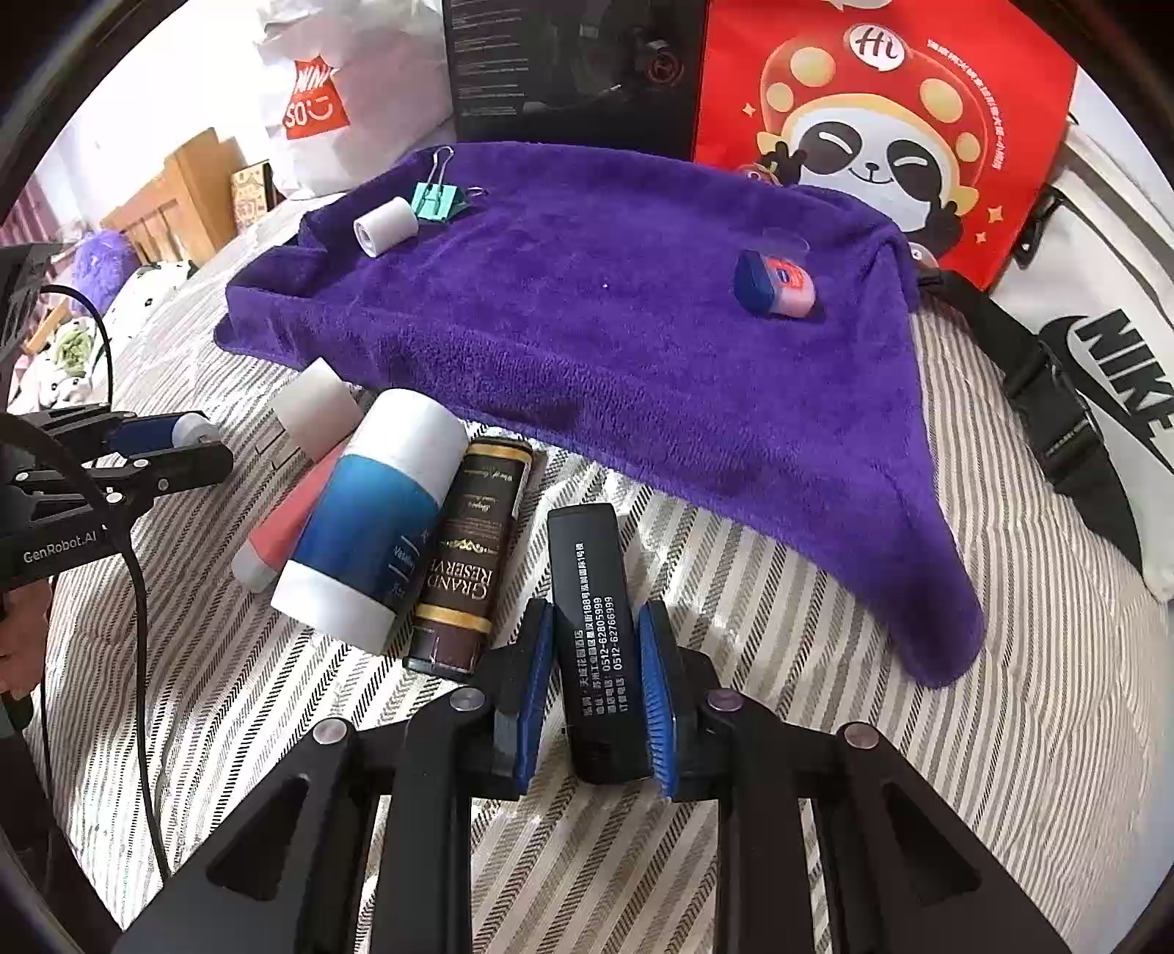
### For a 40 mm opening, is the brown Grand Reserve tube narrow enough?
Yep

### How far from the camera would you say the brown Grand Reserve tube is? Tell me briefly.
It's roughly 126 mm from the lens.

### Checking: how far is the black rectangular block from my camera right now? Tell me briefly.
112 mm, roughly.

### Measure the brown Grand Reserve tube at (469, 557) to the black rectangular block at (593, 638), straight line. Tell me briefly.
About 43 mm apart.

